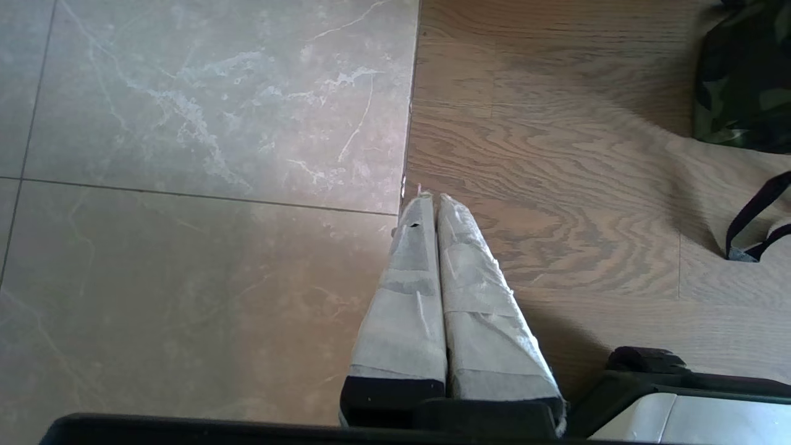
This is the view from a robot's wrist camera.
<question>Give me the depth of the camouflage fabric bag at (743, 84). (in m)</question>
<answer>Around 0.539 m</answer>
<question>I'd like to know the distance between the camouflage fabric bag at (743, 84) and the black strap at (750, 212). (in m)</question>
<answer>Around 0.186 m</answer>
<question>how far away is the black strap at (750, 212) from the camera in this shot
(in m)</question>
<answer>Around 0.583 m</answer>
